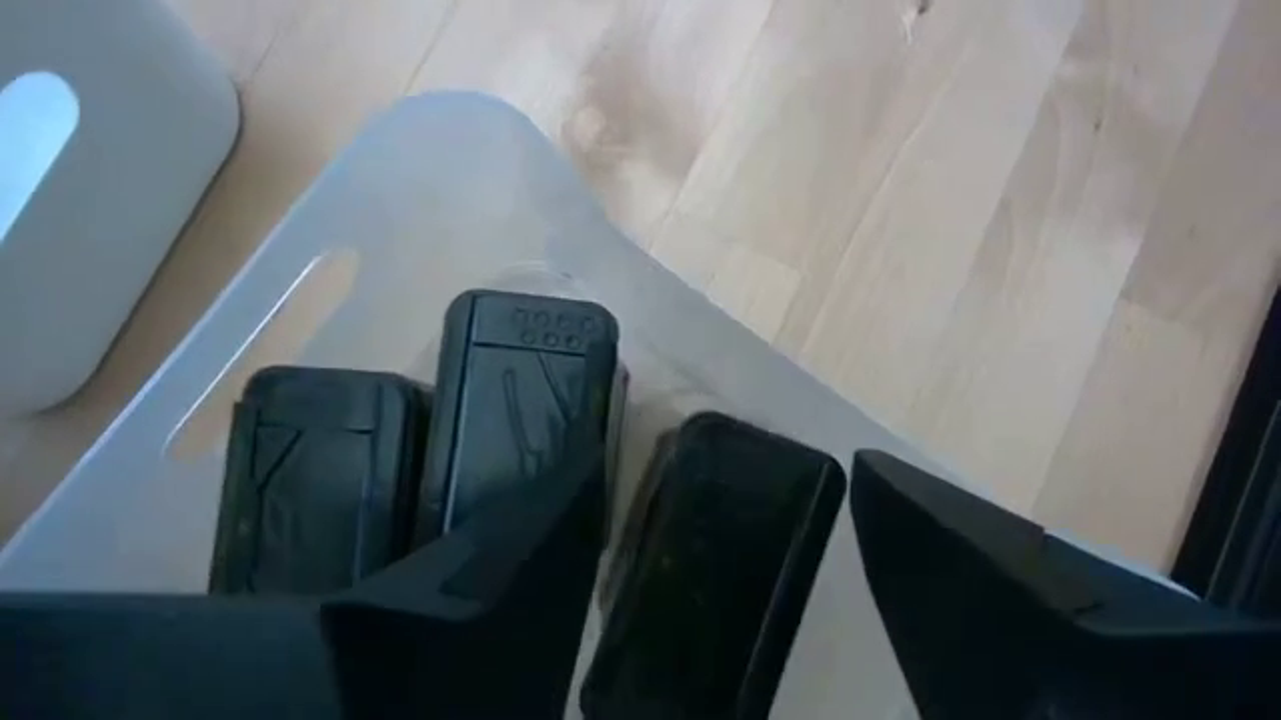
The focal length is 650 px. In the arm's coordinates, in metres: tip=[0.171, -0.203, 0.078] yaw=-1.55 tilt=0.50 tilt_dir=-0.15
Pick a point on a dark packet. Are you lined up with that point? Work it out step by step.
Dark packet: pixel (723, 541)
Spot straight below the gripper: (706, 479)
Error right in the picture ≈ 0.001 m
Error up in the picture ≈ -0.009 m
Picture right, in the arm's axes = (cos(yaw), sin(yaw)) = (cos(-1.55), sin(-1.55)) = (0.021, -1.000)
Picture up, in the arm's axes = (-sin(yaw), cos(yaw)) = (1.000, 0.021)
Move = error right × picture right + error up × picture up = 0.001 × (0.021, -1.000) + (-0.009) × (1.000, 0.021) = (-0.009, -0.001) m
Goal = tip + move = (0.171, -0.203) + (-0.009, -0.001) = (0.162, -0.204) m
Distance to move = √((-0.009)² + (-0.001)²) = 0.009 m
Lined up (within 0.02 m)? 0.009 < 0.02, so yes
